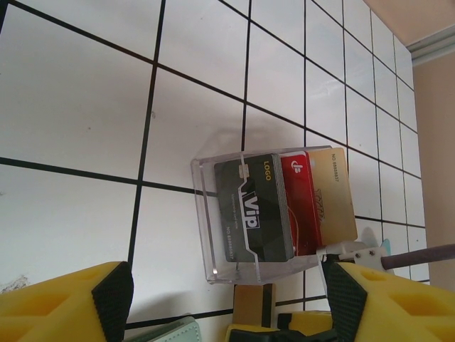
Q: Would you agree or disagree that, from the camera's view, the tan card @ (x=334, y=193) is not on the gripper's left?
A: Agree
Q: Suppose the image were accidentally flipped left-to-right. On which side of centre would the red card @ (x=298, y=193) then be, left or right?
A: Left
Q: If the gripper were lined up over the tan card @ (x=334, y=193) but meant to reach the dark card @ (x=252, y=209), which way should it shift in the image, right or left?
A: Left
